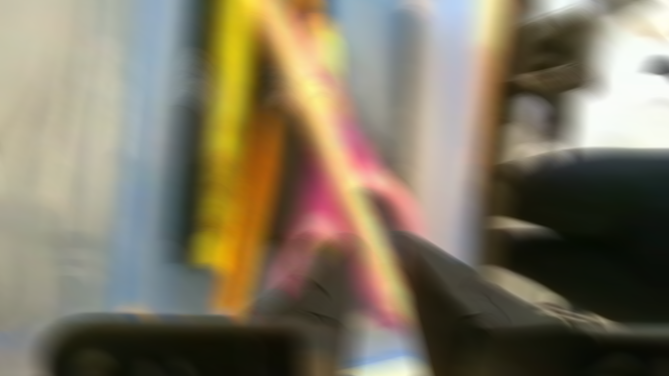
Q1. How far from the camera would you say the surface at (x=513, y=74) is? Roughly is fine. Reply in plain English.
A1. Maybe 10 inches.

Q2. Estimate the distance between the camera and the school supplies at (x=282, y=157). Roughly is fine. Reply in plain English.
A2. Maybe 5 inches.

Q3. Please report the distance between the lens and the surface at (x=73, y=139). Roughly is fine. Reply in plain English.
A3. Depth: 5 inches.

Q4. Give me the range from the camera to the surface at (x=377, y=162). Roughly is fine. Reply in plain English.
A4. About 7 inches.

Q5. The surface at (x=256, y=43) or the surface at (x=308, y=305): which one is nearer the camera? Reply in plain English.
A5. The surface at (x=308, y=305) is nearer.

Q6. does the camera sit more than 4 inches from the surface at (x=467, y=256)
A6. yes

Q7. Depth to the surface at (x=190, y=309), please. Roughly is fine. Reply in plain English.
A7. The depth is 5 inches.

